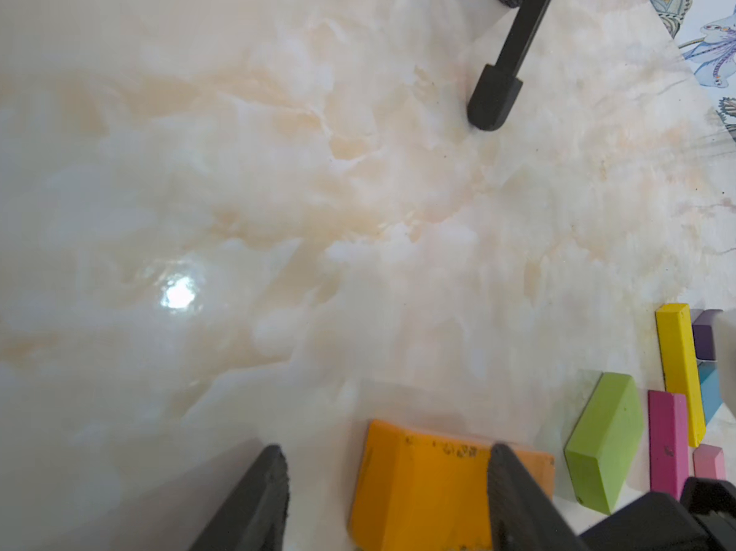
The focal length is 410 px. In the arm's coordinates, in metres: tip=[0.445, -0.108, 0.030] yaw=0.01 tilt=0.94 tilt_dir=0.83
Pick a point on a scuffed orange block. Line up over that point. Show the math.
Scuffed orange block: at (418, 491)
Where the gripper would land: (338, 450)
Gap right in the image: about 0.016 m
Gap up in the image: about -0.010 m
Image right, in the arm's axes = (cos(yaw), sin(yaw)) = (cos(0.01), sin(0.01)) = (1.000, 0.010)
Image up, in the arm's axes = (-sin(yaw), cos(yaw)) = (-0.010, 1.000)
Move = gap right * image right + gap up * image up = 0.016 * (1.000, 0.010) + (-0.010) * (-0.010, 1.000) = (0.016, -0.010) m
Goal = tip + move = (0.445, -0.108) + (0.016, -0.010) = (0.461, -0.118) m
Distance to move = sqrt(0.016^2 + (-0.010)^2) = 0.019 m
Lined up before the move (within 0.02 m)? 0.019 < 0.02, so yes
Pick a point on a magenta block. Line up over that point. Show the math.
Magenta block: at (668, 437)
Where the gripper would land: (338, 450)
Gap right in the image: about 0.251 m
Gap up in the image: about -0.043 m, ignoring height (the point only appears above the landing spot because of the viewpoint)
Image right, in the arm's axes = (cos(yaw), sin(yaw)) = (cos(0.01), sin(0.01)) = (1.000, 0.010)
Image up, in the arm's axes = (-sin(yaw), cos(yaw)) = (-0.010, 1.000)
Move = gap right * image right + gap up * image up = 0.251 * (1.000, 0.010) + (-0.043) * (-0.010, 1.000) = (0.251, -0.040) m
Goal = tip + move = (0.445, -0.108) + (0.251, -0.040) = (0.696, -0.148) m
Distance to move = sqrt(0.251^2 + (-0.040)^2) = 0.254 m
Lined up before the move (within 0.02 m)? 0.254 >= 0.02, so no
